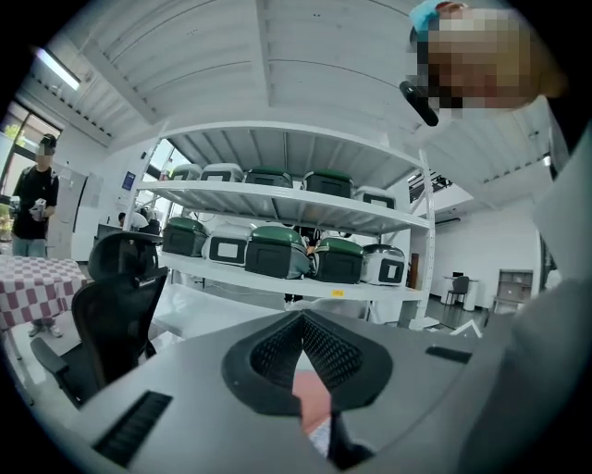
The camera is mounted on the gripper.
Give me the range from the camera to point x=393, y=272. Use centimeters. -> It's 76.6cm away.
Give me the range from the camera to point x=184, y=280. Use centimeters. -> It's 224.0cm away.
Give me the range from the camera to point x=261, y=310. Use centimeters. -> It's 109.5cm away.
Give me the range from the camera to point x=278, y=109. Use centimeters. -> It's 124.6cm away.
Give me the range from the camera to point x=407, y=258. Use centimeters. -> It's 105.0cm away.
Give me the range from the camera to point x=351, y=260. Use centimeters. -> It's 72.7cm away.
